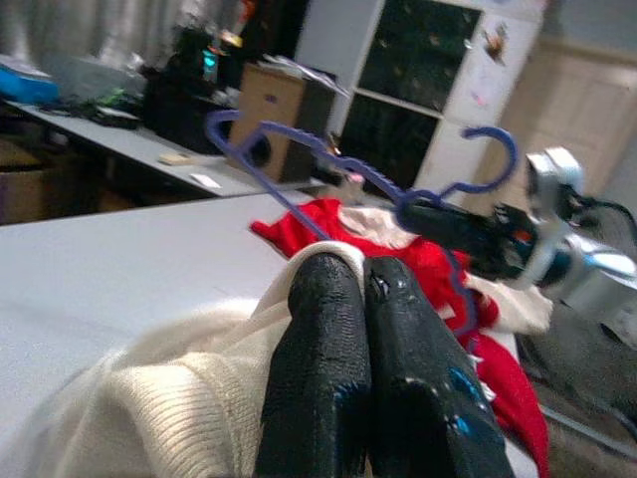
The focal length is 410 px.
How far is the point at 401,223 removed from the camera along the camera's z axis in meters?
0.341

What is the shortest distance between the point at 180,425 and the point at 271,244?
28.70 inches

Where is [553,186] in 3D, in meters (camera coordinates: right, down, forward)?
(0.184, -0.045, 0.311)

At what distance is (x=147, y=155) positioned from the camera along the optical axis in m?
1.053

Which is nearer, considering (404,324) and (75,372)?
(404,324)

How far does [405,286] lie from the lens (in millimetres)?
81

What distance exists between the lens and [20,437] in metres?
0.285

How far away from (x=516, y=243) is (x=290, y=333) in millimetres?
308

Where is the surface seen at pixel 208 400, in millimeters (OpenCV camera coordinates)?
(-21, 29, 75)

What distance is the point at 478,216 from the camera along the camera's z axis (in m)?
0.337

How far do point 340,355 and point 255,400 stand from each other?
2.6 cm

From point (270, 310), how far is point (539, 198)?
286mm

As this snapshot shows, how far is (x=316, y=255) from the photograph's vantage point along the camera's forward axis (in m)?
0.090

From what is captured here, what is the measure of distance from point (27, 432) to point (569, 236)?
1.491ft

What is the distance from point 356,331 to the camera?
66mm

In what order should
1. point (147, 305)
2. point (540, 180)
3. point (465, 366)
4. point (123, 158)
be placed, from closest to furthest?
point (465, 366), point (540, 180), point (147, 305), point (123, 158)

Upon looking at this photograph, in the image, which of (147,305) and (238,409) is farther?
(147,305)

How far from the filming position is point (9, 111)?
3.598ft

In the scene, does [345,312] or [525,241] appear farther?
[525,241]

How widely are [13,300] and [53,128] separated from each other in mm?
846

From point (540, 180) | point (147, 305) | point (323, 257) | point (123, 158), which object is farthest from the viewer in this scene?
point (123, 158)

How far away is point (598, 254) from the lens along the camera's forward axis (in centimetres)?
33.8

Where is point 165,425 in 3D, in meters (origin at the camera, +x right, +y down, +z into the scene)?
(-0.026, 0.031, 0.069)
